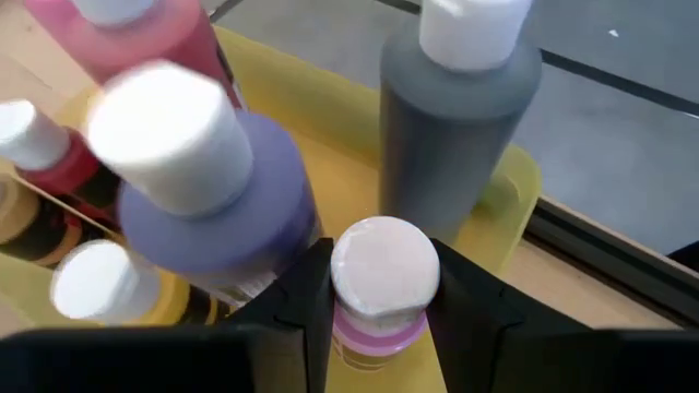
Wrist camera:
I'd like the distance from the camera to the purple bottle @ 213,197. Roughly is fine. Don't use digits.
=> Eighty millimetres
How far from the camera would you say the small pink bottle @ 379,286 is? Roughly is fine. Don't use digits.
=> Eighty-three millimetres
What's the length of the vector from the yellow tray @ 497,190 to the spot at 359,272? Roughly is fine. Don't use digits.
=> One hundred thirty-seven millimetres
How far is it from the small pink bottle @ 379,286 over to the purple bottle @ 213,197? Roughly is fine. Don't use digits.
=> Forty-three millimetres
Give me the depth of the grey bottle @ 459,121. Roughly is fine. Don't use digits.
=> One hundred millimetres
